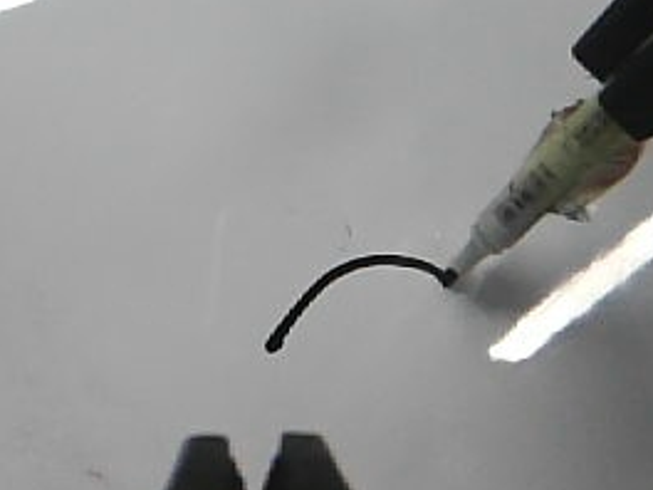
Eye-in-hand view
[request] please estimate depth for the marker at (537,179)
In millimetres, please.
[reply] 370 millimetres.
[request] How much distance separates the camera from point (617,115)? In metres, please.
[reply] 0.341 metres.
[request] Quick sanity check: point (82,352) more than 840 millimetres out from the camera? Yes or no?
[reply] No.
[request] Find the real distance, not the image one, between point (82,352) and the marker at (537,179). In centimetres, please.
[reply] 14.4 centimetres.
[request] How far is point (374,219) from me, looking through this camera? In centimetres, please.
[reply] 39.4 centimetres.
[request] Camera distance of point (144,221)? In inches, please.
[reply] 14.3 inches.
